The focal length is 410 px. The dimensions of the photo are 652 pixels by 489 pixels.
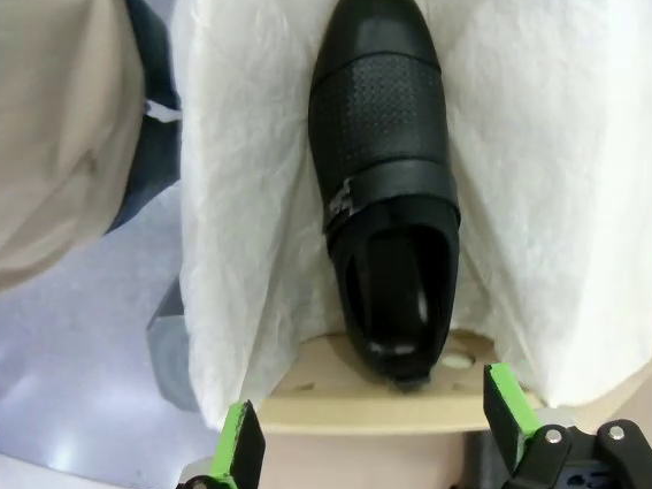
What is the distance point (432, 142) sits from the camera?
0.197m

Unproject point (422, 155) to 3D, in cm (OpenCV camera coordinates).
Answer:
(4.6, -4.3, 19.4)

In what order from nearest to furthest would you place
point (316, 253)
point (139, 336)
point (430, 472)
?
point (316, 253), point (430, 472), point (139, 336)

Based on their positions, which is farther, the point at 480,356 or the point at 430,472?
the point at 430,472

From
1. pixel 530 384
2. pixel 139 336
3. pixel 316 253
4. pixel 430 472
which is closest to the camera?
pixel 530 384

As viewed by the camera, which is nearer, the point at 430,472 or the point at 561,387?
the point at 561,387

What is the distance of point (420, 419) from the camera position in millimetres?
219

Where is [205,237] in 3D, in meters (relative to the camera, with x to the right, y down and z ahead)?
(-0.054, -0.003, 0.179)

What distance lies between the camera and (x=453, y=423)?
216 mm

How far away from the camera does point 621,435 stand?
73mm

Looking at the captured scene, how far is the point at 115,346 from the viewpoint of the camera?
1306 mm

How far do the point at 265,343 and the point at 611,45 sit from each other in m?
0.249

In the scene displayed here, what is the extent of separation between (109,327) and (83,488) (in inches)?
37.86

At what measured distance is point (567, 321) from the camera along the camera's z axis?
0.664ft

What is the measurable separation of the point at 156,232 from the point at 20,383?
3.366 feet

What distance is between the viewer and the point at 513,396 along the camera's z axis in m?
0.100

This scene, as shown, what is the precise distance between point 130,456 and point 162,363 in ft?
3.014

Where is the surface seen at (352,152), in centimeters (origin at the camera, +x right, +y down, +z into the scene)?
(1.3, -4.5, 19.9)

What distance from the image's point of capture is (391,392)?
24.0cm

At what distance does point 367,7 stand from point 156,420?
156.4 cm

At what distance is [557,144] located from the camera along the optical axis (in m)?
0.181

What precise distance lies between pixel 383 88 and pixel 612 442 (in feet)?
0.572

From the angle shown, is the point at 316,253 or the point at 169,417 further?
the point at 169,417
